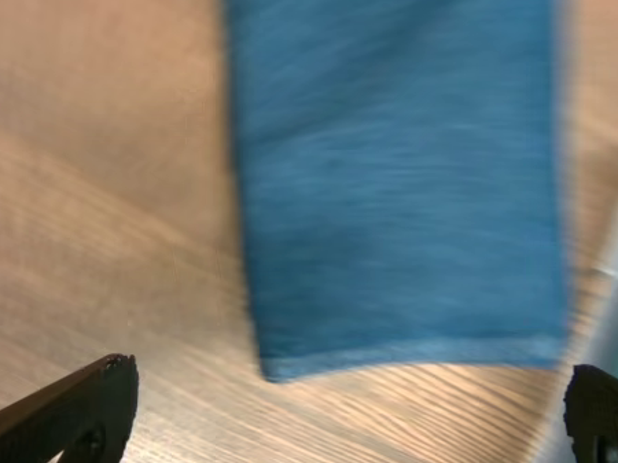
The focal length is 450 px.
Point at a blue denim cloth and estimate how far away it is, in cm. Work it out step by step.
Location: (394, 65)
Edges: (239, 177), (556, 163)
Apparent size = √((556 − 239)² + (177 − 163)²) = 317 px
Real size ≈ 19.7 cm
Depth = focal length × real size ÷ apparent size = 450 × 19.7 ÷ 317 = 28.0 cm
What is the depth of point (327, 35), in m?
0.260
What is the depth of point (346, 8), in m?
0.260
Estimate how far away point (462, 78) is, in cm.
26.6
